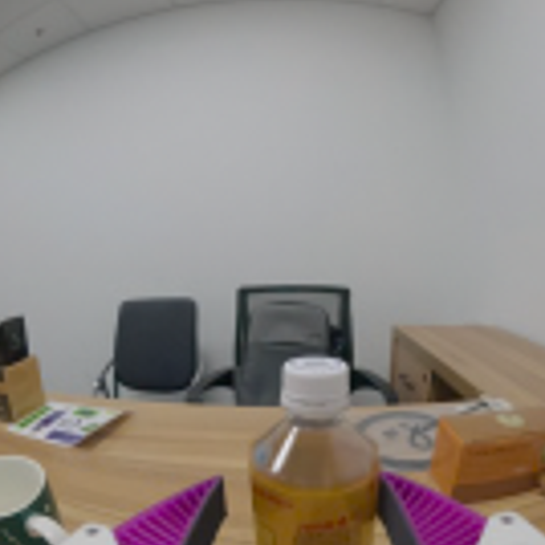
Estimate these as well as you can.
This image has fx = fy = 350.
> camera to the capped bottle located at column 311, row 506 distance pls
In m, please. Return JSON.
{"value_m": 0.11}
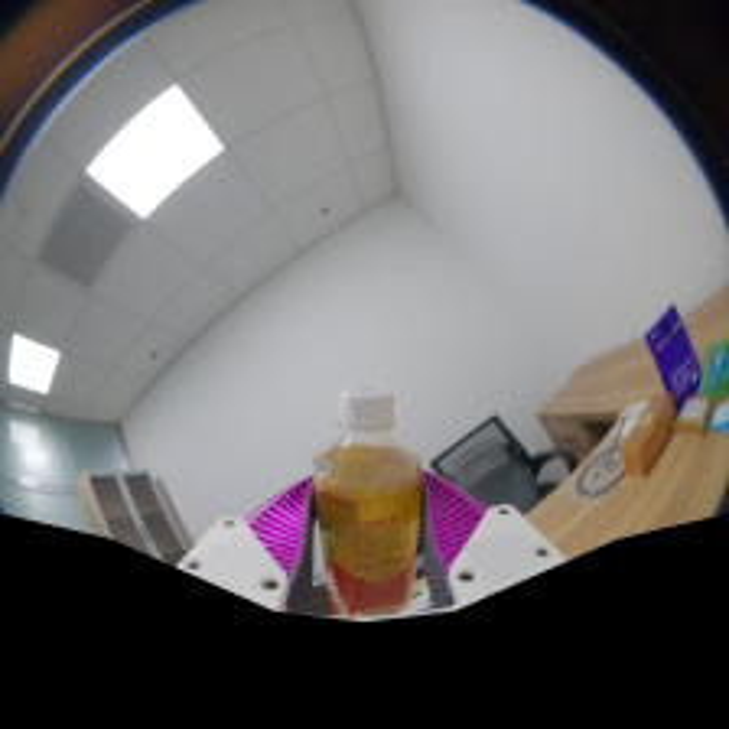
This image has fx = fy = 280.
> camera to the white cap located at column 369, row 411 distance pls
In m, please. Return JSON.
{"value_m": 0.12}
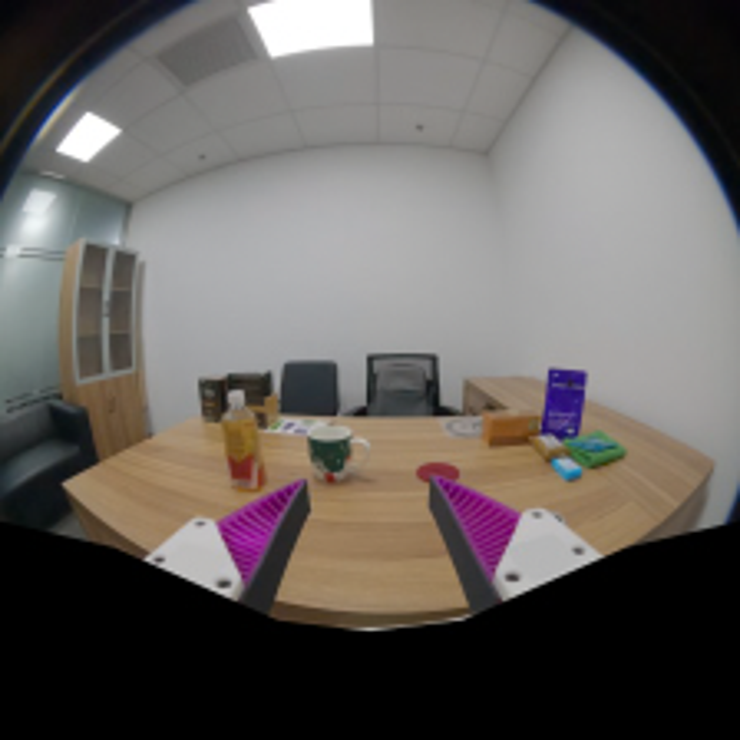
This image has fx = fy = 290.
> camera to the purple box located at column 566, row 401 distance pls
In m, please. Return JSON.
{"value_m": 0.66}
